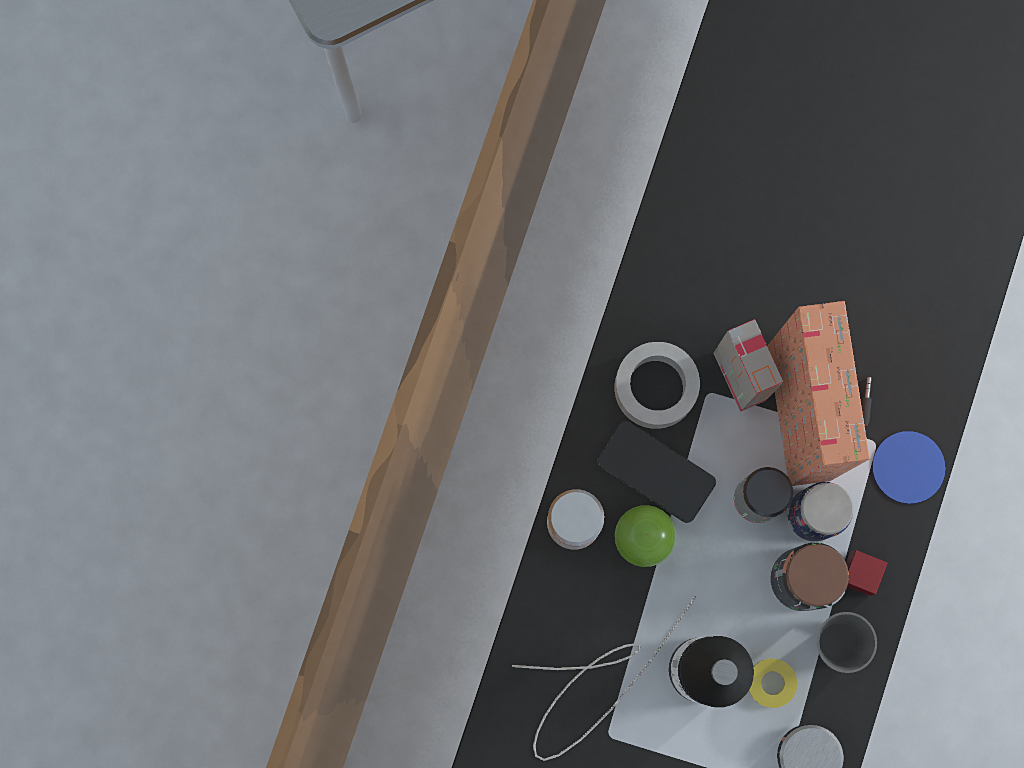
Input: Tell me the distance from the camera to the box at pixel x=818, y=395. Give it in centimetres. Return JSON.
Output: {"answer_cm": 235}
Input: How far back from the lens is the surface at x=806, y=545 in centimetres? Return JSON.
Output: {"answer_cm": 249}
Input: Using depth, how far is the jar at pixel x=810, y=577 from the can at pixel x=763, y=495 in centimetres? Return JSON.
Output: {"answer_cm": 12}
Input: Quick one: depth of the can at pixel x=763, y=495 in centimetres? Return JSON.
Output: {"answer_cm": 251}
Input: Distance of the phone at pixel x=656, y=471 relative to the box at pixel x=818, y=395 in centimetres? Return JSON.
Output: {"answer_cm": 35}
